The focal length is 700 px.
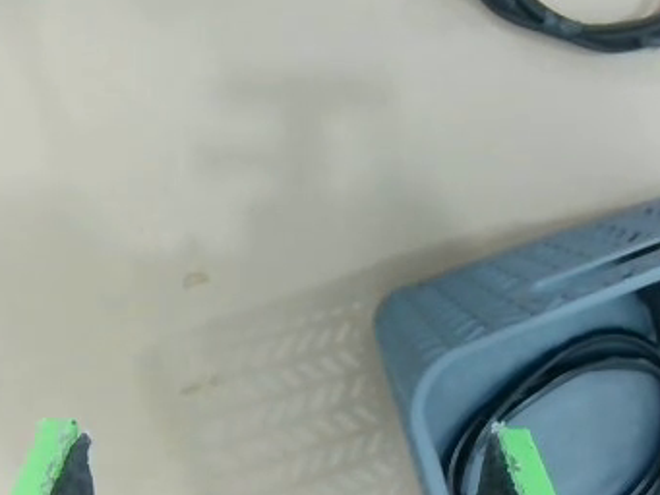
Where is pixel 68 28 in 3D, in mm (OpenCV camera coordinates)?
(-129, -108, 321)

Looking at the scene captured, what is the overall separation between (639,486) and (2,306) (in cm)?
38.7

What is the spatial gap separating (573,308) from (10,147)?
0.27 m

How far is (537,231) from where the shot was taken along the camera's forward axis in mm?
368

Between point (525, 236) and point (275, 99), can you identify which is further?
point (525, 236)

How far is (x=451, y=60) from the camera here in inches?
13.68

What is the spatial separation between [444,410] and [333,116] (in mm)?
168

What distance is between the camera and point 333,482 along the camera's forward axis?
0.38 m

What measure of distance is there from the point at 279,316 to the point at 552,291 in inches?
5.67

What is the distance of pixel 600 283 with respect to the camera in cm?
25.4

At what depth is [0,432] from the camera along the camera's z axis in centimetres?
35.0

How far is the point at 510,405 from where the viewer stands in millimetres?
370

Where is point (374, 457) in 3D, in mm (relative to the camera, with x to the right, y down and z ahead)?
(24, 116, 378)

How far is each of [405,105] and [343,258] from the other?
3.28 inches

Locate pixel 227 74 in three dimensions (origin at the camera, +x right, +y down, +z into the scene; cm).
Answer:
(-5.0, -8.4, 33.5)

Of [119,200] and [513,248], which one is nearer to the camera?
[119,200]

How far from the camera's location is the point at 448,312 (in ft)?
0.97

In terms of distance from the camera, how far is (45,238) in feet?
1.10

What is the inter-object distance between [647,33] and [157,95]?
259mm

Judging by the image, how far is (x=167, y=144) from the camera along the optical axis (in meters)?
0.34

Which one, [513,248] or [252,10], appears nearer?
[252,10]
